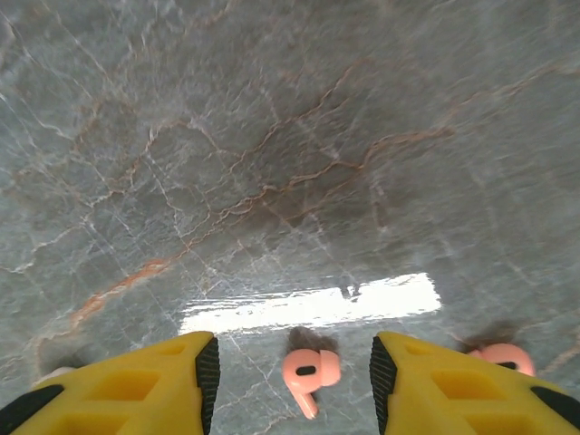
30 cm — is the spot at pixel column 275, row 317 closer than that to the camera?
yes
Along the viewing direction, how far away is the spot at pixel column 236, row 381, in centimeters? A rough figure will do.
Roughly 15 cm from the viewpoint.
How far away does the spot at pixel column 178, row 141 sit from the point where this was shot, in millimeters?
123 mm or so.
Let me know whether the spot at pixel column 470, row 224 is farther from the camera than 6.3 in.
no
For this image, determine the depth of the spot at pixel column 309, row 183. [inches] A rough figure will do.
Somewhere near 5 in.
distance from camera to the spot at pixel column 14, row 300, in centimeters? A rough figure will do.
15 cm.
